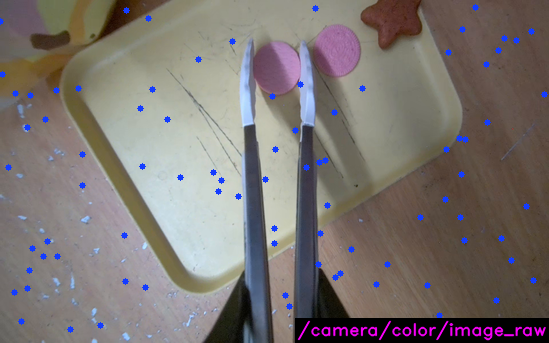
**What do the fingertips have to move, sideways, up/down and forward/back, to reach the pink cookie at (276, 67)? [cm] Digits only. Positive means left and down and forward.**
0.2, -8.7, 12.5

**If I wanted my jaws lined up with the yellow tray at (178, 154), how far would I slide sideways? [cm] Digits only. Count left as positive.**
9.2

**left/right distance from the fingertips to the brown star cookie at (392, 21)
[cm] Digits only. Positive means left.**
-9.8

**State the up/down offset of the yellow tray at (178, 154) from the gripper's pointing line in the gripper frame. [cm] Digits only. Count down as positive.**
-2.1

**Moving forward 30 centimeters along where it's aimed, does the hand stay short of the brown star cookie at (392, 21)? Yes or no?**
no

